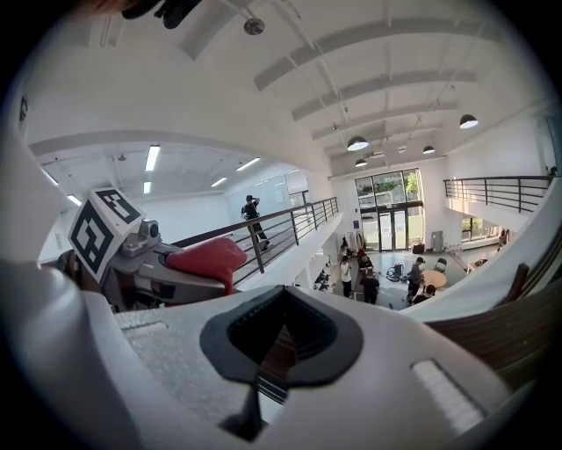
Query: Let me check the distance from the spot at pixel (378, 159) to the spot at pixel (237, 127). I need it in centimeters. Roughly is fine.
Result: 657 centimeters
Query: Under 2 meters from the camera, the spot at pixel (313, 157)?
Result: no
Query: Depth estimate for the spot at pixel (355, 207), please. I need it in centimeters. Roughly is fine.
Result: 657 centimeters
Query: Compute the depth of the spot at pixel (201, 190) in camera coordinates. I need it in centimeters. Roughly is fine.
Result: 590 centimeters
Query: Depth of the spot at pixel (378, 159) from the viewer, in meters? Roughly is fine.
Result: 5.33 meters
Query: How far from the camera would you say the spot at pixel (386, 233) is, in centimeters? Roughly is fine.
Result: 609 centimeters
